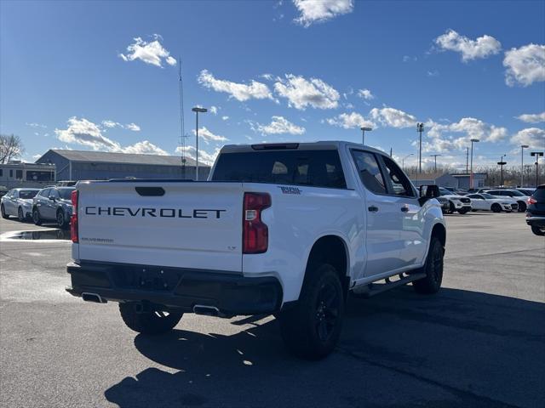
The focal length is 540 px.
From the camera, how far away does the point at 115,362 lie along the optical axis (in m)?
4.91

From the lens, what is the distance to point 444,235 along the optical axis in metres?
8.70

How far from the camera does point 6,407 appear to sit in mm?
3912

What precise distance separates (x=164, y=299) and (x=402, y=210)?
139 inches

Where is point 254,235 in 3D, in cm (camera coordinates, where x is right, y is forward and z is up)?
(-14, 416, -24)

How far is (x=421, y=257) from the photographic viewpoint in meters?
7.59

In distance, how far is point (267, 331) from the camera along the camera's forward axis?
6.04 meters

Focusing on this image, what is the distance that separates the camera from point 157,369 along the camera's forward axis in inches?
187

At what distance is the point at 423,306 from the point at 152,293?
430 cm

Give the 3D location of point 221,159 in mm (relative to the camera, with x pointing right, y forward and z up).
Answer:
(-632, 6738, 558)

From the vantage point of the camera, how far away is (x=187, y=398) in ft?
13.5

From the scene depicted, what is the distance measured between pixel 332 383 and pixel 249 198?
1.69m

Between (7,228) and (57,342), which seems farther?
(7,228)

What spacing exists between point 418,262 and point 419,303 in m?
0.60

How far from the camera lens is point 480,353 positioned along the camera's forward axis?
536cm

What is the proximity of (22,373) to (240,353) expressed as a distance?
6.33 ft

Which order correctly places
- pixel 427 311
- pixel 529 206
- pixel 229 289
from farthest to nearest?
pixel 529 206, pixel 427 311, pixel 229 289

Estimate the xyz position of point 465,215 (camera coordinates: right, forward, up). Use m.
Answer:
(12.47, 34.94, -0.74)

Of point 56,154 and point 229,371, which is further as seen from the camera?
point 56,154

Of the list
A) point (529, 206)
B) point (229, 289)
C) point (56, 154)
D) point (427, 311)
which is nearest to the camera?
point (229, 289)

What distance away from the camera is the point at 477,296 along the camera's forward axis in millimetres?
8094

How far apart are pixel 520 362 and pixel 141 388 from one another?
3.47 m

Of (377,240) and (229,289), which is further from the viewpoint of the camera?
(377,240)
